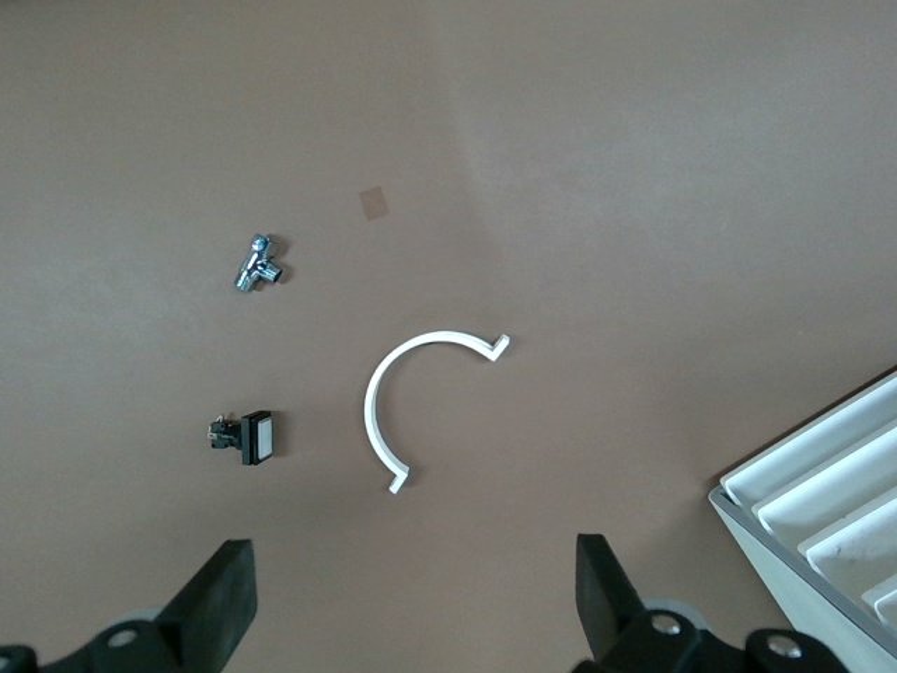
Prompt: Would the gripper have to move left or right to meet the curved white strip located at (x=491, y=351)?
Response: right

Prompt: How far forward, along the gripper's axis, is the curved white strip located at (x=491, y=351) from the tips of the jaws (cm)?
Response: 38.6

